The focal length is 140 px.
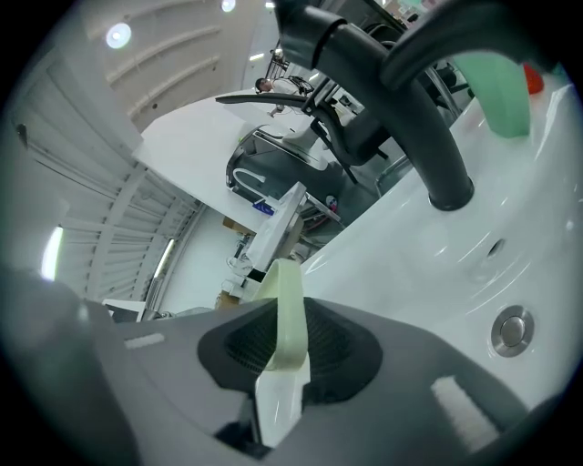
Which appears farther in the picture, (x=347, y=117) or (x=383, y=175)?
(x=347, y=117)

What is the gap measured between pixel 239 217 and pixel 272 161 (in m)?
0.698

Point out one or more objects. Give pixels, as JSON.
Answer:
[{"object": "drain", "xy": [510, 330]}]

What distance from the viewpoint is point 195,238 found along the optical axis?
399.2 centimetres

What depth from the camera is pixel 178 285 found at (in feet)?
11.762

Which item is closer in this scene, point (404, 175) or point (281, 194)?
point (404, 175)

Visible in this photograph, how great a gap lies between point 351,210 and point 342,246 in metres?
0.924

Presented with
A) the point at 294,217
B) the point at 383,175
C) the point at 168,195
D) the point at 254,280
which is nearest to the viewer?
the point at 294,217

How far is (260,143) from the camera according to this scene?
1.053 m

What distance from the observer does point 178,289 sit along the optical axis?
3.573 meters

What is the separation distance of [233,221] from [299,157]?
5.696ft

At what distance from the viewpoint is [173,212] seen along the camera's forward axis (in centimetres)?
279.0

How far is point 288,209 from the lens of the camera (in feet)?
2.115

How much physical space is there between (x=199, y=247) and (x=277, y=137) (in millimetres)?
4396

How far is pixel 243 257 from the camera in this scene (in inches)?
60.05

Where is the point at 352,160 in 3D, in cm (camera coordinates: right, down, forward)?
(20.7, -24.3, 42.8)

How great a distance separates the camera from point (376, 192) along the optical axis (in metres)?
0.851

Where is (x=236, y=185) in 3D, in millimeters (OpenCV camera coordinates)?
(-598, -468, 1327)
